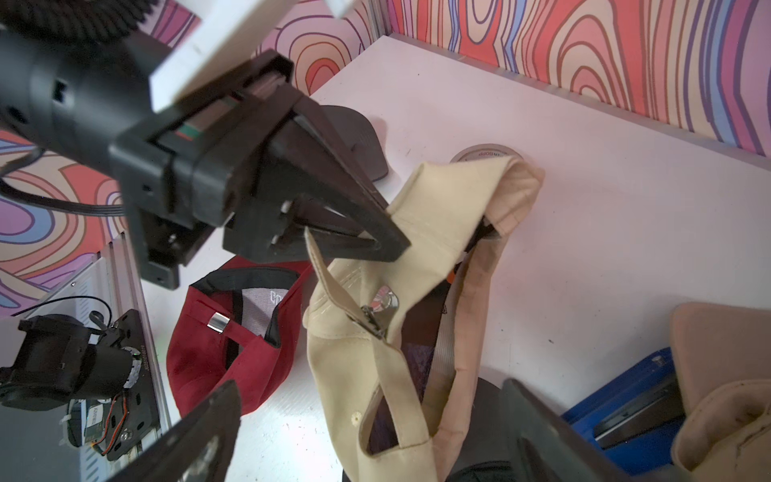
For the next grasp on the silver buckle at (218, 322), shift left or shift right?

Left

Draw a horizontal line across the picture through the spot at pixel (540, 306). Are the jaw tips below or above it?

Below

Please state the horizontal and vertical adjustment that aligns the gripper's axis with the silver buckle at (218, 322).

19 cm left, 15 cm down

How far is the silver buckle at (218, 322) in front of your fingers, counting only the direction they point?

19 cm

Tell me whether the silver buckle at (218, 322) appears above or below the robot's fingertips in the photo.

Above

